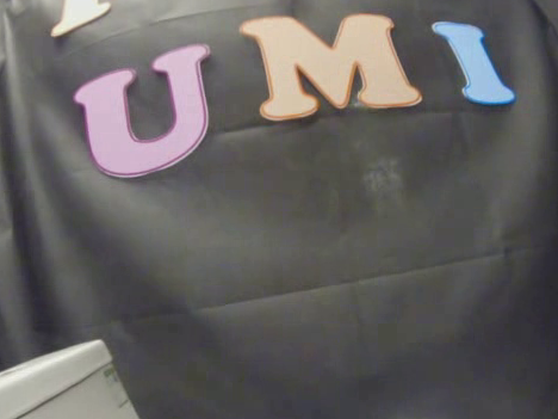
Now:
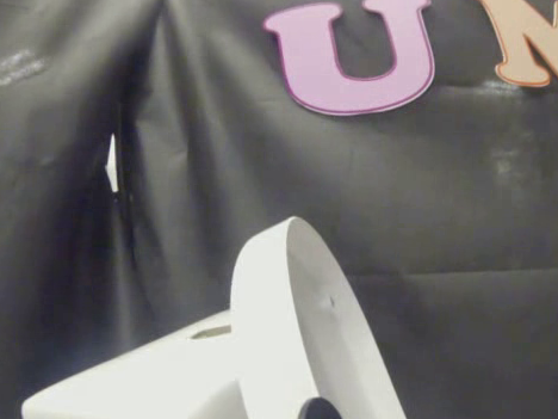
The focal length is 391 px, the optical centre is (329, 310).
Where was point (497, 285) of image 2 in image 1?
[281, 308]
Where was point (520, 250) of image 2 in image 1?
[298, 273]
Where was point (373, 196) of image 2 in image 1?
[159, 245]
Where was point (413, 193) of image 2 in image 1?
[192, 238]
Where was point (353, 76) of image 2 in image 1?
[141, 139]
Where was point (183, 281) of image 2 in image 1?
[26, 335]
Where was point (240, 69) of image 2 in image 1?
[58, 141]
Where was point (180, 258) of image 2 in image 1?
[15, 318]
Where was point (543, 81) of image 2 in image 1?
[309, 110]
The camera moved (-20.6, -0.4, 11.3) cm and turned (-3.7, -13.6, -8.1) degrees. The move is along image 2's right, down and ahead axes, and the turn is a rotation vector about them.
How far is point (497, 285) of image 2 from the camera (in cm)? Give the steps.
Same point in image 1: (281, 308)
Lens distortion: too large to triangulate
Depth by eye ≈ 64.8 cm
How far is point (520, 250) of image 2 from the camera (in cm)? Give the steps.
Same point in image 1: (298, 273)
Lens distortion: too large to triangulate
Depth by eye ≈ 62.9 cm
